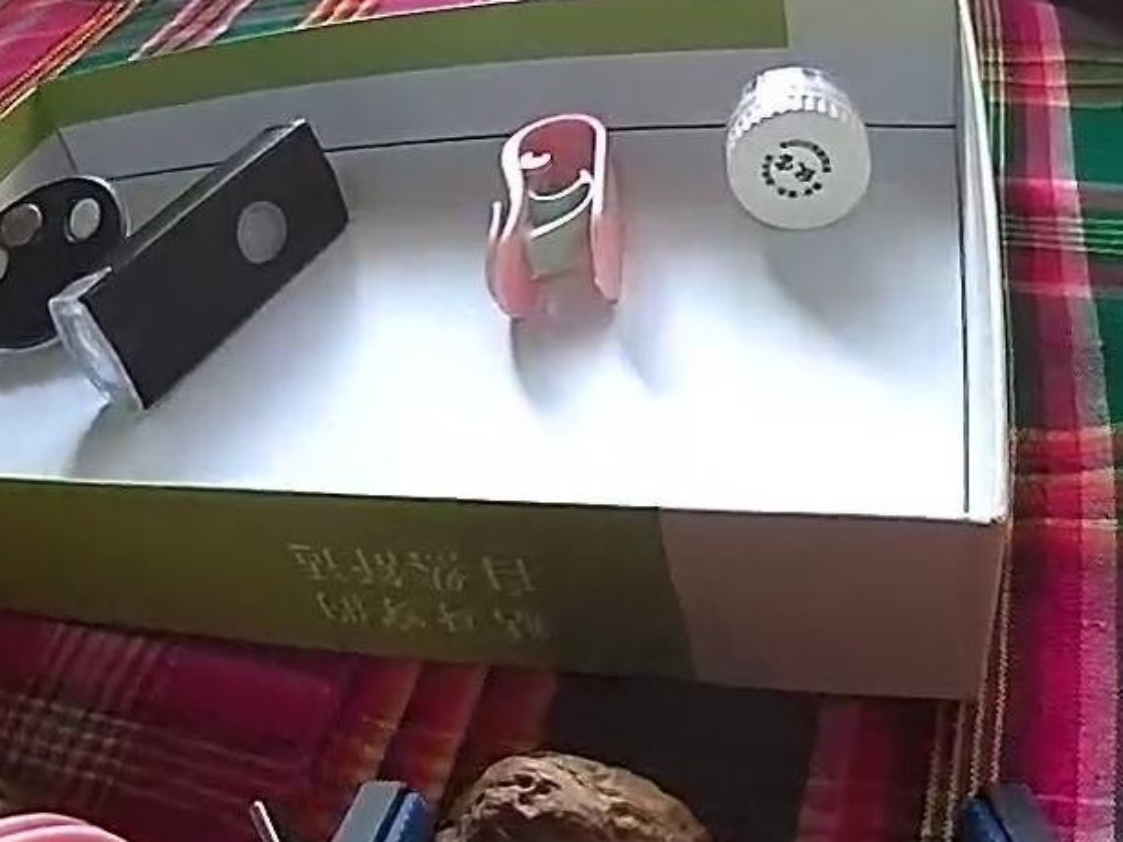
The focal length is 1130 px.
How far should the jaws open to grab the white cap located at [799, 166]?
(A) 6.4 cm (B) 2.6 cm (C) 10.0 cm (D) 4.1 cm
B
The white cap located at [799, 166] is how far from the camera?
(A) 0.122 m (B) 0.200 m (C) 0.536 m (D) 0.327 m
B
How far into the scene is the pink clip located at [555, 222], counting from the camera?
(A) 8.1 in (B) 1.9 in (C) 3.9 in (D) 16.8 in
A
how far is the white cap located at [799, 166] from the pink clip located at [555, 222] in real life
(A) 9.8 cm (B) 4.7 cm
B
